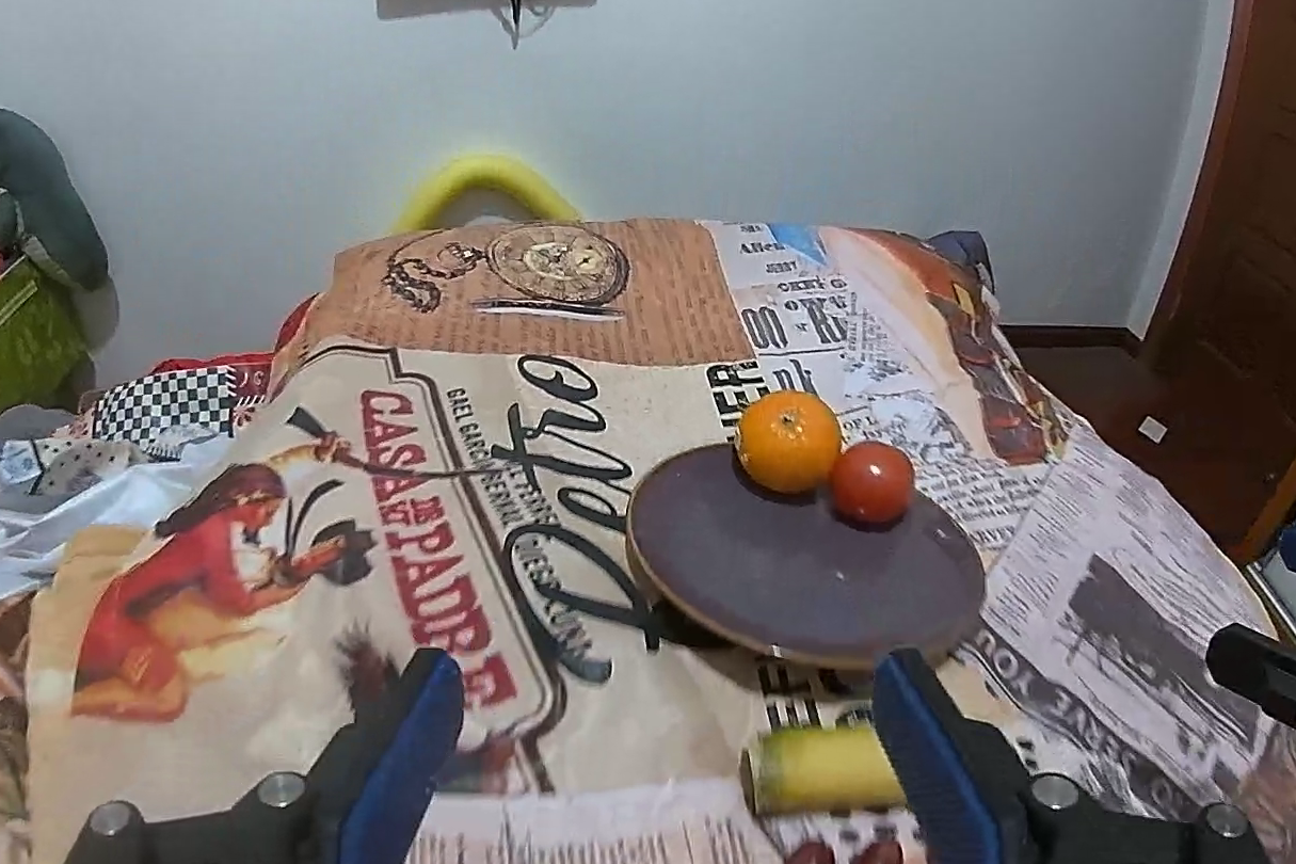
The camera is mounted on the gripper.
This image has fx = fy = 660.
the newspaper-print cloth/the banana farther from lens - the newspaper-print cloth
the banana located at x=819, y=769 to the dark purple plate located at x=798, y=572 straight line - 5 in
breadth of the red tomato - 2 in
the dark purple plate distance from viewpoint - 13 in
